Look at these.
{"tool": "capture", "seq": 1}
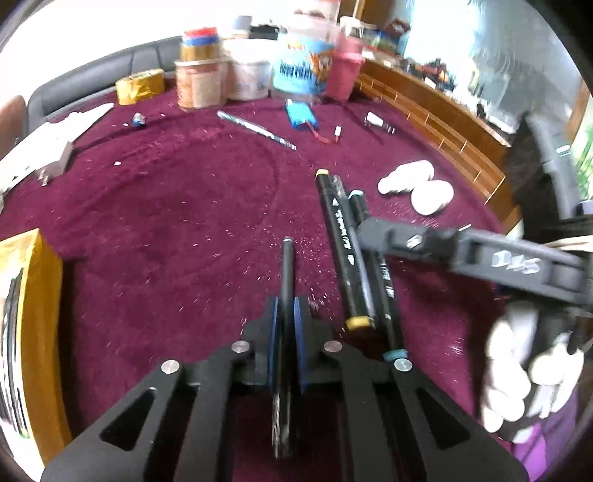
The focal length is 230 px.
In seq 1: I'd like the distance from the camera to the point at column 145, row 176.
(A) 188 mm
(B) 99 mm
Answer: A
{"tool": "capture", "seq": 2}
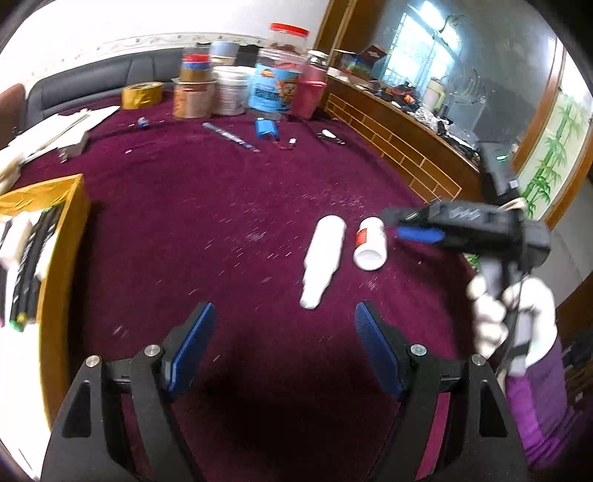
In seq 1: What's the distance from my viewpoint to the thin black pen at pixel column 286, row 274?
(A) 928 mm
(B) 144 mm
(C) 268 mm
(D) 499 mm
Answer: B
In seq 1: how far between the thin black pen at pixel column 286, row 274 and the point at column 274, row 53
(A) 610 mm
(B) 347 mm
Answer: B
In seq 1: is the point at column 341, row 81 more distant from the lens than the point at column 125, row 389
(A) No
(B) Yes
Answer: B
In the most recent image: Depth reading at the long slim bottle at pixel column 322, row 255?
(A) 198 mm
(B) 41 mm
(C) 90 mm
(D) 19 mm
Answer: A
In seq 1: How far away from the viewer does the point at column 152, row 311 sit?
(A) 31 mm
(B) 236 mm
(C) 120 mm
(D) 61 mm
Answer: C
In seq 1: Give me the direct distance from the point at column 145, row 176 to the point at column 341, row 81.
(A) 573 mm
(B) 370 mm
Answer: B
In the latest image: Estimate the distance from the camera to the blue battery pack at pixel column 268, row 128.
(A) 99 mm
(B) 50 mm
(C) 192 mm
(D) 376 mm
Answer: D
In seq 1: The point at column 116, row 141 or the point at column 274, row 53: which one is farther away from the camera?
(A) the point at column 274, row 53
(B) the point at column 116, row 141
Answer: A
